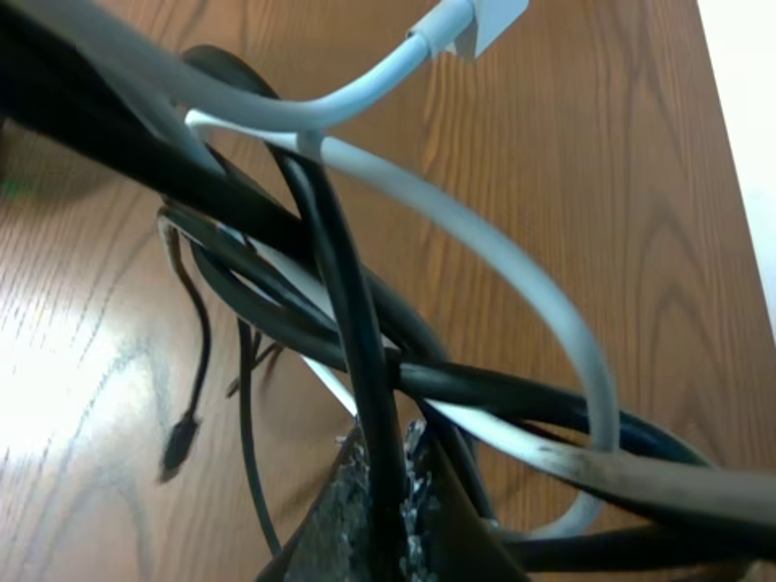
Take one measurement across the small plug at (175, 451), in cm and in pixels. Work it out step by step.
Real size ≈ 4.9 cm
Edges: (165, 482), (189, 415)
Size in pixels = √((189 - 165)² + (482 - 415)²) = 71 px
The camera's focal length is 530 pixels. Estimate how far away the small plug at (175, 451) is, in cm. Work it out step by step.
Distance = focal length × real size / size in pixels = 530 × 4.9 / 71 = 36.6 cm
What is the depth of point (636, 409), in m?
0.455
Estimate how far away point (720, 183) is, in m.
0.563
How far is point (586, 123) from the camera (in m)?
0.562
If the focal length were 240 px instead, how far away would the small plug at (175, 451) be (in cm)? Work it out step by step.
Distance = focal length × real size / size in pixels = 240 × 4.9 / 71 = 16.6 cm
